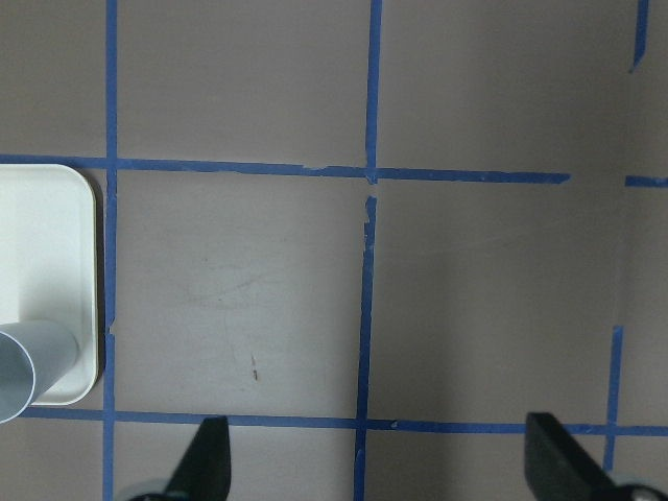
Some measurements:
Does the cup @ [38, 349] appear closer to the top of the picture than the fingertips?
yes
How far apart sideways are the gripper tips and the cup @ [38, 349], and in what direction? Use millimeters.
left by 256
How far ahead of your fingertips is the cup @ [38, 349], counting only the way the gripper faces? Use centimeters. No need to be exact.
23
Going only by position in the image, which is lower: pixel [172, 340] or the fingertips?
the fingertips
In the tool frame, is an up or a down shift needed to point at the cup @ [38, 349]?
down
